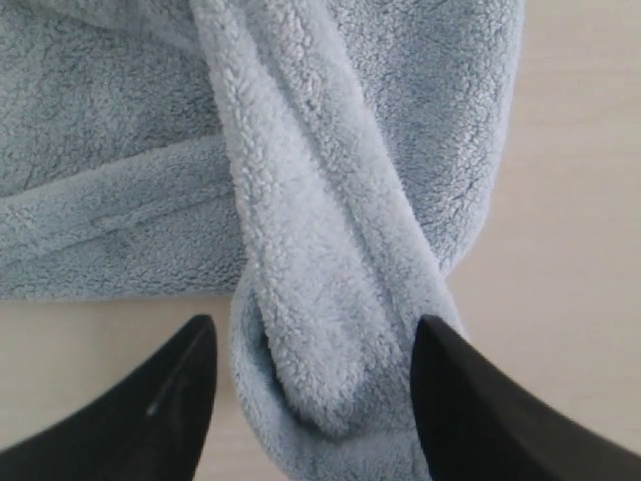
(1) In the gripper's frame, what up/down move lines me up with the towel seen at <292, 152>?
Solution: Up by 1.7 in.
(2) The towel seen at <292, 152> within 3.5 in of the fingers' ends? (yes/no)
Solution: Yes.
